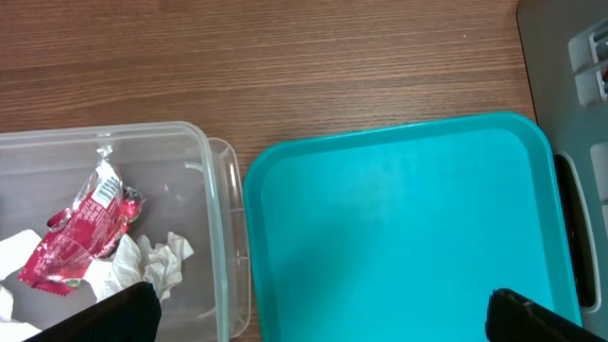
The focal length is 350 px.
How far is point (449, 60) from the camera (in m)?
0.36
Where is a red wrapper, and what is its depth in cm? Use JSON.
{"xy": [87, 227], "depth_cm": 29.8}
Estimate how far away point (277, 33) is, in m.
0.35
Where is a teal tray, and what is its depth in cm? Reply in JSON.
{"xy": [404, 215], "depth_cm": 34.3}
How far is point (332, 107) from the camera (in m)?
0.35
